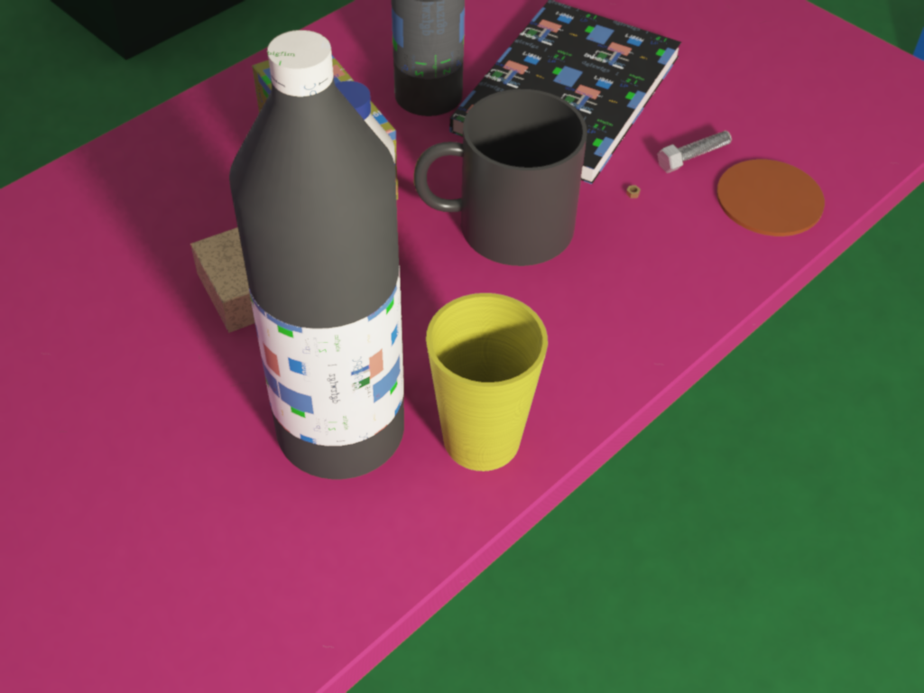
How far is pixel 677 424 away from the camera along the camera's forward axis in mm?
1766

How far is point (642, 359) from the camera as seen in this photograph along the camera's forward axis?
0.839m

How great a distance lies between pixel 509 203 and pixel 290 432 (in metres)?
0.238

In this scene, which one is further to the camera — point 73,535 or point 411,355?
point 411,355

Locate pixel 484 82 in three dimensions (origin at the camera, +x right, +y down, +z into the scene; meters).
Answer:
(0.019, -0.229, 1.009)

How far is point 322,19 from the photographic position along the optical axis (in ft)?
3.578

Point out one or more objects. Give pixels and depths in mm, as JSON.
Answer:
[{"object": "cup", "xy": [485, 355], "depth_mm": 767}, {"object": "bottle", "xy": [322, 266], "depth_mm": 611}]

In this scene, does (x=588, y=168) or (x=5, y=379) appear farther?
(x=588, y=168)

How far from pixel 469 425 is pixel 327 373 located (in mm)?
102

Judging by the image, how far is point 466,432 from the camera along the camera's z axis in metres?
0.737

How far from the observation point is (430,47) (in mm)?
949

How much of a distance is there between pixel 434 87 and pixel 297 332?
39.5cm

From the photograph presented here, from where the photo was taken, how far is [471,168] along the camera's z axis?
0.846 metres

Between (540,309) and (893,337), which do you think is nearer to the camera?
(540,309)

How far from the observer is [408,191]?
3.101ft

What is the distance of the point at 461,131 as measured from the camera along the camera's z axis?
3.240ft

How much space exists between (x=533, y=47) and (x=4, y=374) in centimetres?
53.1

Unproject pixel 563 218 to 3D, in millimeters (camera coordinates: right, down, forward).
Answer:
(76, -96, 873)
